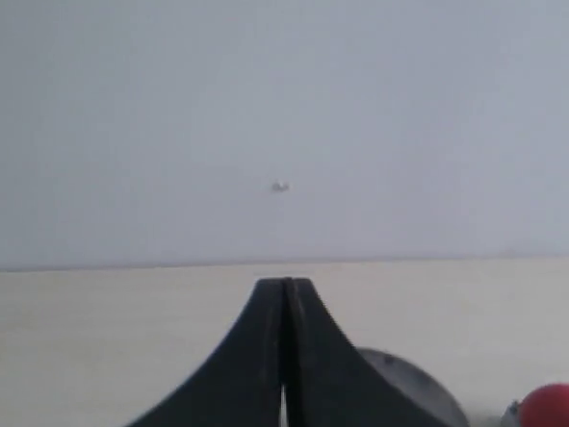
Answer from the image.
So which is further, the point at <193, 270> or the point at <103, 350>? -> That would be the point at <193, 270>.
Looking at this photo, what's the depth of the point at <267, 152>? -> 585 millimeters or so.
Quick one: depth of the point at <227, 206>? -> Its depth is about 627 millimeters.
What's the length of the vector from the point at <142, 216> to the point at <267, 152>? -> Estimated: 186 millimeters.
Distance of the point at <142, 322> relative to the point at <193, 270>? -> approx 108 millimeters
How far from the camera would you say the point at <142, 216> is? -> 622 millimeters, roughly.
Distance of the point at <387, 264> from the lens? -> Its depth is about 706 millimeters.
